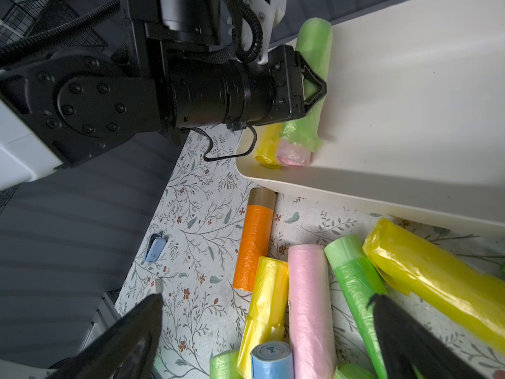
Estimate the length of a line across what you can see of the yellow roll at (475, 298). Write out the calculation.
Real span ≈ 4.5 cm
Opposite edges: (460, 324), (489, 275)
Span in pixels = sqrt((489 - 460)^2 + (324 - 275)^2) = 57 px
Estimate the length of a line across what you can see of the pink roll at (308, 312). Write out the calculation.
Real span ≈ 4.8 cm
Opposite edges: (289, 314), (331, 310)
Span in pixels = sqrt((331 - 289)^2 + (314 - 310)^2) = 42 px
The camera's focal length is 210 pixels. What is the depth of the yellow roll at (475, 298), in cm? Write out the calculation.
Distance = focal length * real span / span in pixels = 210 * 4.5 / 57 = 16.6 cm
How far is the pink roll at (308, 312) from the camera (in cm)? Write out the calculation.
Distance = focal length * real span / span in pixels = 210 * 4.8 / 42 = 24.0 cm
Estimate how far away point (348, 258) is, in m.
0.238
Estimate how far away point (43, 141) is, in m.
0.125
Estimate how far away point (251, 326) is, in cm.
26.4
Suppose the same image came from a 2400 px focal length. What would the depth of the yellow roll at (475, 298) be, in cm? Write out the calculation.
Distance = focal length * real span / span in pixels = 2400 * 4.5 / 57 = 189.5 cm
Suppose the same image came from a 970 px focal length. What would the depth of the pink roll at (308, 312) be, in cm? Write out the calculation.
Distance = focal length * real span / span in pixels = 970 * 4.8 / 42 = 110.9 cm
